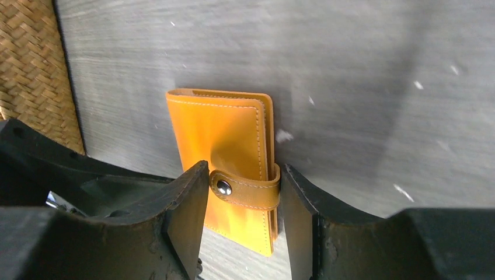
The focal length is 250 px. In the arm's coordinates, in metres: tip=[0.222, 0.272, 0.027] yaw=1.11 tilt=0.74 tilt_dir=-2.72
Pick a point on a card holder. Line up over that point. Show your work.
Card holder: pixel (222, 134)
Going straight down, the gripper lands at: (243, 169)
Gap right in the image ≈ -0.012 m
Gap up in the image ≈ 0.021 m
Image right, in the arm's axes = (cos(yaw), sin(yaw)) = (cos(1.11), sin(1.11)) = (0.445, 0.896)
Image up, in the arm's axes = (-sin(yaw), cos(yaw)) = (-0.896, 0.445)
Move = gap right × image right + gap up × image up = -0.012 × (0.445, 0.896) + 0.021 × (-0.896, 0.445) = (-0.024, -0.001) m
Target = tip + move = (0.222, 0.272) + (-0.024, -0.001) = (0.198, 0.271) m
Length of the move = √((-0.024)² + (-0.001)²) = 0.024 m
Lined up before the move (within 0.02 m)? 0.024 ≥ 0.02, so no
